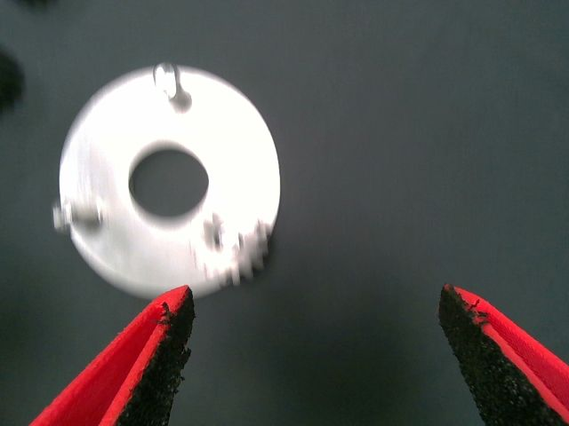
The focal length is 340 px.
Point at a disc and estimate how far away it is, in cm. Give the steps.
Location: (168, 183)
Opposite edges: (61, 167), (279, 196)
Size in the image = sqrt((279 - 61)^2 + (196 - 167)^2) = 220 px
Physical size: about 13.7 cm
Depth = focal length * physical size / size in the image = 340 * 13.7 / 220 = 21.2 cm
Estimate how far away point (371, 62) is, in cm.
21.7
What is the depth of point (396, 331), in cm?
21.7
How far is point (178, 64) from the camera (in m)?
0.22
